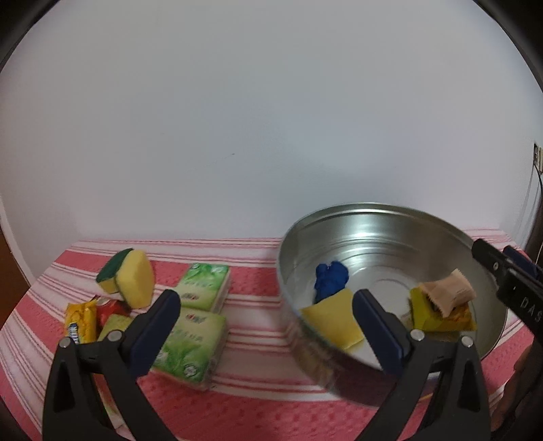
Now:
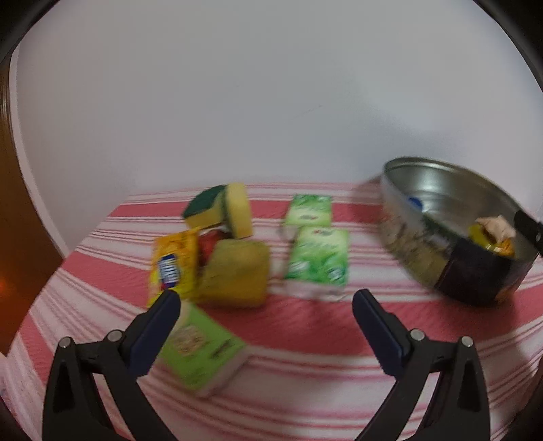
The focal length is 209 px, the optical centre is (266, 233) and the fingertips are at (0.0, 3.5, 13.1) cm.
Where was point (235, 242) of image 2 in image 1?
[121, 318]
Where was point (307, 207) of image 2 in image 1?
[195, 282]
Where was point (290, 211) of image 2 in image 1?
[179, 285]
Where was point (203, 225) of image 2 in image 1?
[109, 291]
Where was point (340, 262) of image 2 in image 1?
[199, 357]
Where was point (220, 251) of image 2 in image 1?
[108, 327]
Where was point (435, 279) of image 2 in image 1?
[325, 381]
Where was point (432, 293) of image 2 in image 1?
[325, 392]
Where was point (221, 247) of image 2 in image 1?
[110, 322]
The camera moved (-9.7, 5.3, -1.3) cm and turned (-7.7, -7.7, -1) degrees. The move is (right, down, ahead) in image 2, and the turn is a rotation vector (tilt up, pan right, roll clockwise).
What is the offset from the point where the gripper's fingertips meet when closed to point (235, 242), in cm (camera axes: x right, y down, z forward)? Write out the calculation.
In image 1: (121, 318)
Lens distortion: too large to triangulate
Estimated depth ≈ 20.6 cm
Right of the camera = (x - centre x) * depth / focal length = (235 - 266) * 20.6 / 209 = -3.1 cm
Down from the camera = (y - centre y) * depth / focal length = (242 - 233) * 20.6 / 209 = 0.9 cm
From the fingertips = (right, down, depth) - fingertips = (-3.1, 0.9, 20.6) - (0.0, 3.5, 13.1) = (-3.1, -2.6, 7.5) cm
Between the fingers? no
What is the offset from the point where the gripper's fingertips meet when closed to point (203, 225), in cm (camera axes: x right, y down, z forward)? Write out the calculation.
In image 1: (109, 291)
Lens distortion: too large to triangulate
Estimated depth ≈ 25.0 cm
Right of the camera ≈ -7.7 cm
Down from the camera ≈ -1.0 cm
From the fingertips = (right, down, depth) - fingertips = (-7.7, -1.0, 25.0) - (0.0, 3.5, 13.1) = (-7.7, -4.5, 11.9) cm
Between the fingers? no
